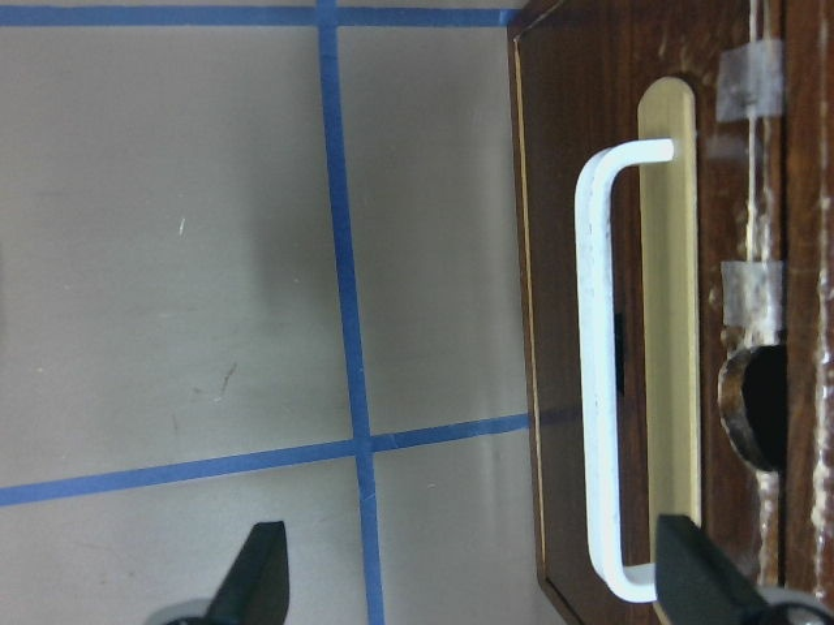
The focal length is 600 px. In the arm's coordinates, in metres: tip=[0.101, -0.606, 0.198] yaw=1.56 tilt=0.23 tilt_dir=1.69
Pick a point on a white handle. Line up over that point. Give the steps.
White handle: at (630, 582)
Where the gripper would land: (368, 388)
Offset right in the image ≈ 0.075 m
Offset up in the image ≈ -0.046 m
Image right, in the arm's axes = (cos(yaw), sin(yaw)) = (cos(1.56), sin(1.56)) = (0.011, 1.000)
Image up, in the arm's axes = (-sin(yaw), cos(yaw)) = (-1.000, 0.011)
Move = offset right * image right + offset up * image up = 0.075 * (0.011, 1.000) + (-0.046) * (-1.000, 0.011) = (0.047, 0.074) m
Goal = tip + move = (0.101, -0.606) + (0.047, 0.074) = (0.148, -0.532) m
Length of the move = sqrt(0.047^2 + 0.074^2) = 0.088 m
Lined up to begin with (within 0.02 m)? 0.088 >= 0.02, so no
